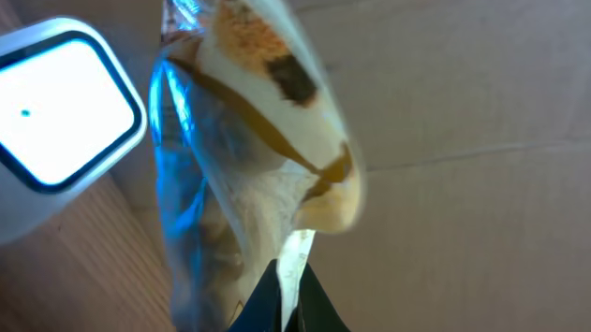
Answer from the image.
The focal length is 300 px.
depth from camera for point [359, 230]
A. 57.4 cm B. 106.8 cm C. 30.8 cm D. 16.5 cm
C. 30.8 cm
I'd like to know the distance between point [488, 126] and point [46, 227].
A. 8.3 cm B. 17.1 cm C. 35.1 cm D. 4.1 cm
C. 35.1 cm
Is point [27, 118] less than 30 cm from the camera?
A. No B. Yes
B. Yes
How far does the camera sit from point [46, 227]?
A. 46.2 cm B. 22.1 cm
B. 22.1 cm
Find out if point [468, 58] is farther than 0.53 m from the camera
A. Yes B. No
B. No
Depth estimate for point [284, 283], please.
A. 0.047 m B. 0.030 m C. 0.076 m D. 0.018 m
C. 0.076 m
